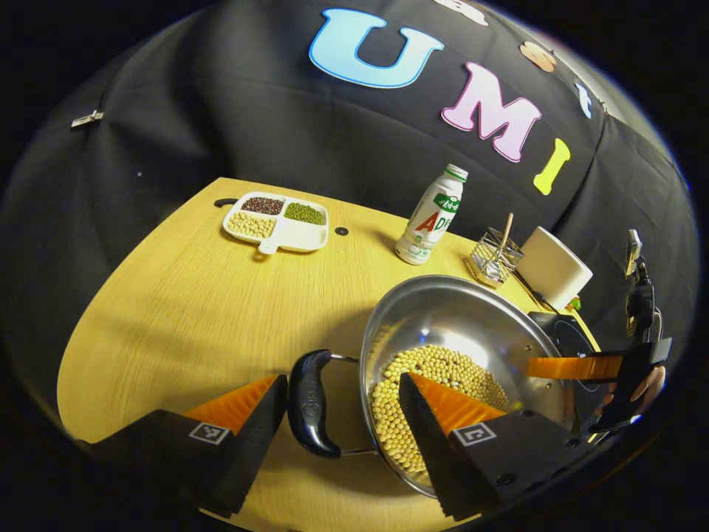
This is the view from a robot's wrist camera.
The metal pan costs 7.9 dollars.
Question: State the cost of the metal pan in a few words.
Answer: 7.9 dollars

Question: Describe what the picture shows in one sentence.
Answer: A fisheye view shows a gripper with orange fingertips over a wooden table holding a metal pan of yellow beans, a divided white dish and a bottle, with colourful letters on a black cloth behind.

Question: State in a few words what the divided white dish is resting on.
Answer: The wooden table

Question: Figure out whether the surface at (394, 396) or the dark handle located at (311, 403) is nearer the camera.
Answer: the dark handle located at (311, 403)

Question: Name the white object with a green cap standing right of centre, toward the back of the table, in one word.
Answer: Bottle

